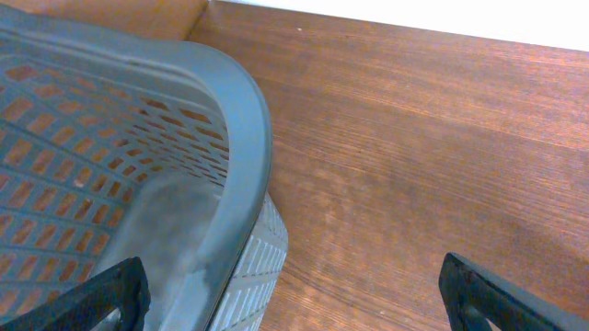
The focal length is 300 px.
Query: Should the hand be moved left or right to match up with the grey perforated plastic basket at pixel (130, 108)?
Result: Left
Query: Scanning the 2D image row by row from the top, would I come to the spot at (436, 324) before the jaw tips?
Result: No
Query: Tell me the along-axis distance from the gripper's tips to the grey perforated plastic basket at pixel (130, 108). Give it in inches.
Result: 7 inches
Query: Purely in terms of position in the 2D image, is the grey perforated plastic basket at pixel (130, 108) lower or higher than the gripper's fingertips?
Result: Higher
